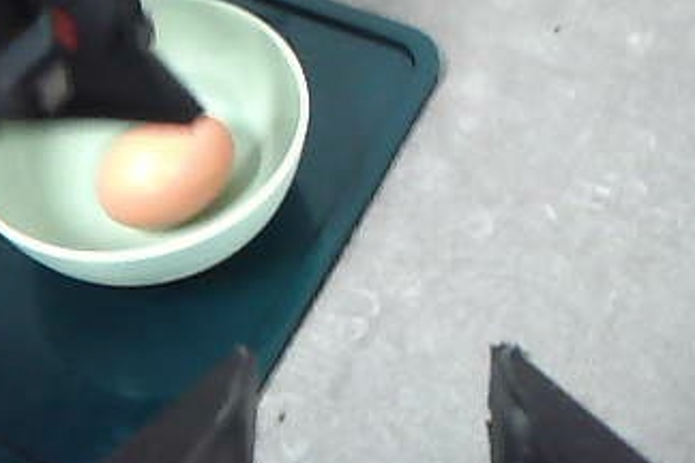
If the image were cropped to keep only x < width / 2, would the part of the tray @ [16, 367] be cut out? no
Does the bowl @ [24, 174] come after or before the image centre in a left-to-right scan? before
